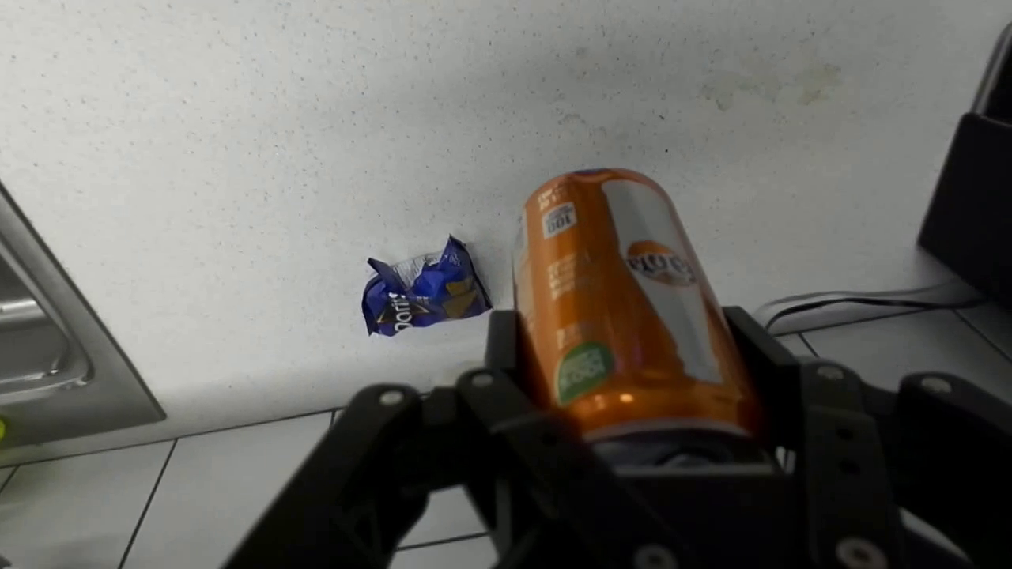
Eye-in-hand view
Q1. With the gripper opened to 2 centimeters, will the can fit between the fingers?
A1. no

